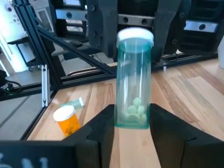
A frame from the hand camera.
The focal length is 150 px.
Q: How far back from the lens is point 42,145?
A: Maybe 3.5 centimetres.
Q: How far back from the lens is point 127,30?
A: Maybe 10.7 centimetres.
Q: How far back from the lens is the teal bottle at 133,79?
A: Maybe 10.2 centimetres.
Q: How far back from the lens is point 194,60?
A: Maybe 54.7 centimetres.
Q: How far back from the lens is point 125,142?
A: Maybe 30.0 centimetres.
